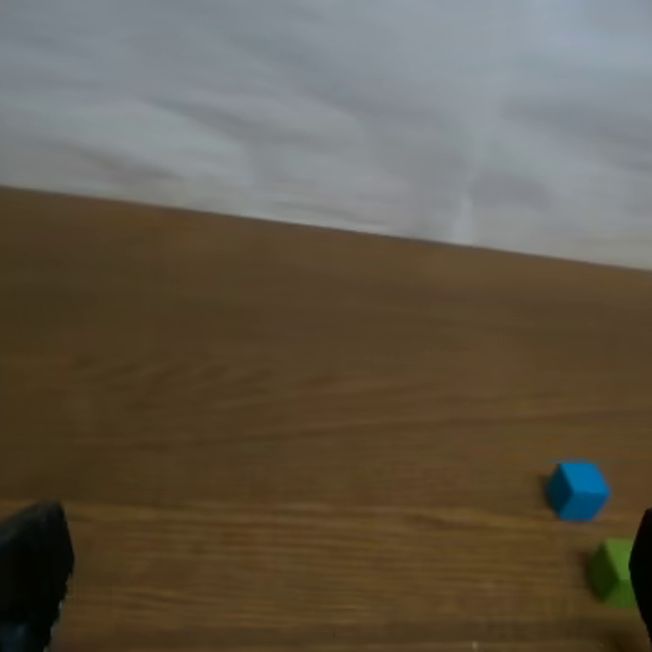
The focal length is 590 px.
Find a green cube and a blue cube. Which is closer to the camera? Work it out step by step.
Green cube: at (607, 569), depth ≈ 33.3 cm
Blue cube: at (576, 489), depth ≈ 36.9 cm
Comparison: 33.3 < 36.9
Answer: green cube
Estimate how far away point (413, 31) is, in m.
0.561
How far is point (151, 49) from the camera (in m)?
0.545
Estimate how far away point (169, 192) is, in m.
0.629
